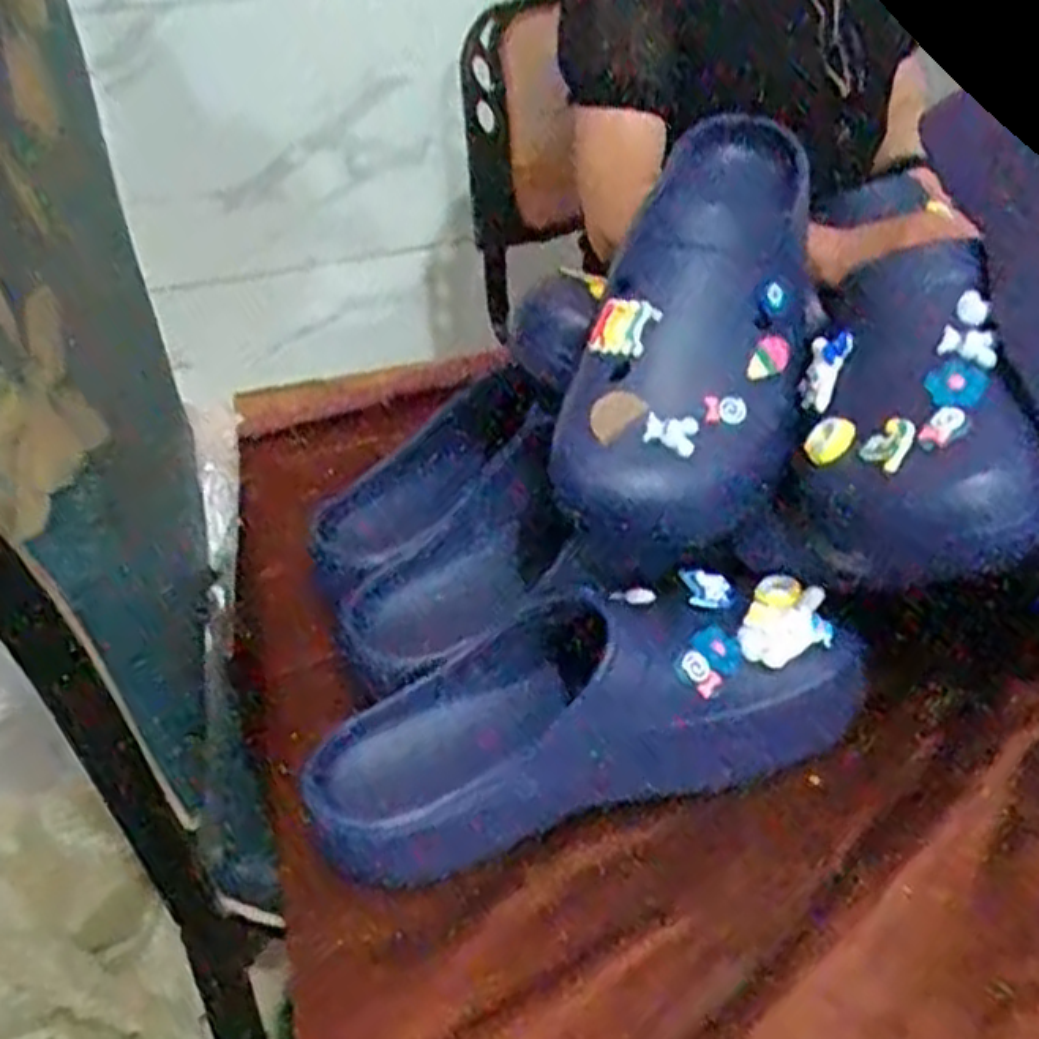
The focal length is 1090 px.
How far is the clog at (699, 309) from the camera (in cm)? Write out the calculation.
Edge pixels: (781, 125), (628, 547)
True size ≈ 23.9 cm
Apparent size = √((781 - 628)² + (547 - 125)²) = 449 px
Distance from the camera = focal length × true size / apparent size = 1090 × 23.9 / 449 = 58.0 cm
